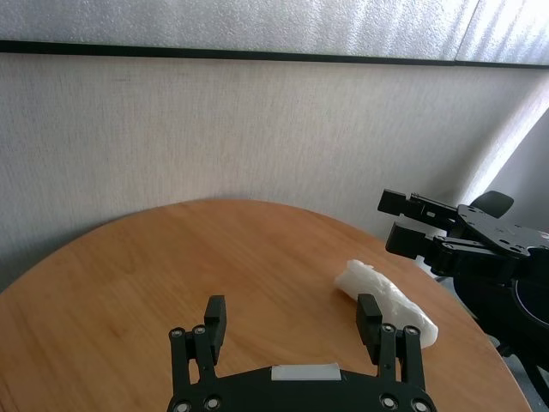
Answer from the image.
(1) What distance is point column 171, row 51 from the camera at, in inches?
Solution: About 16.1 in
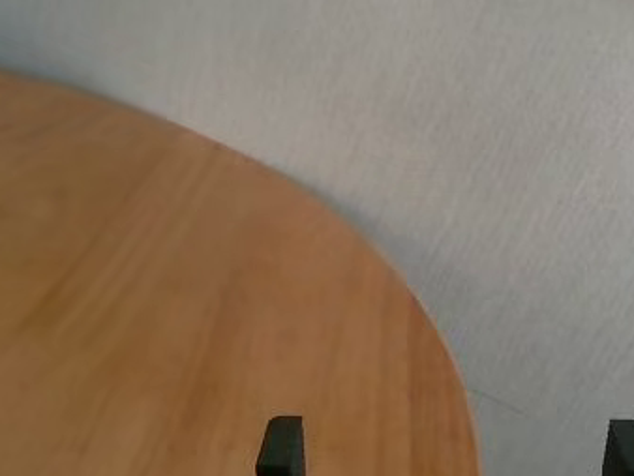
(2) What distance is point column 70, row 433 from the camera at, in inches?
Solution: About 12.7 in
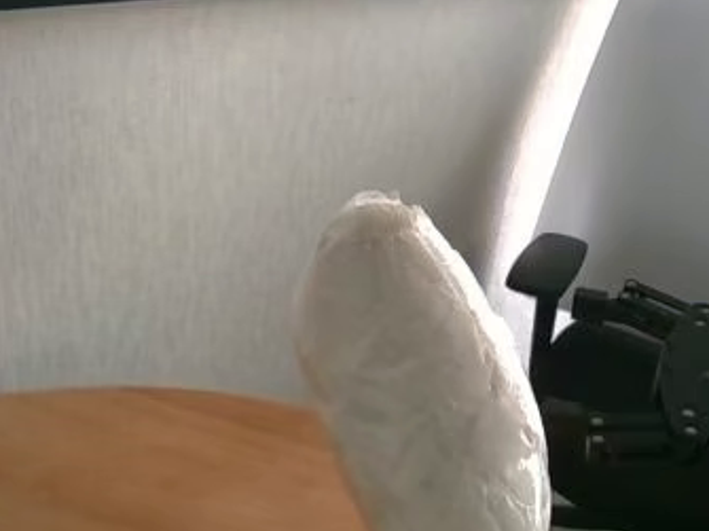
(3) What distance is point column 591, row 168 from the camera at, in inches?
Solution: About 53.2 in
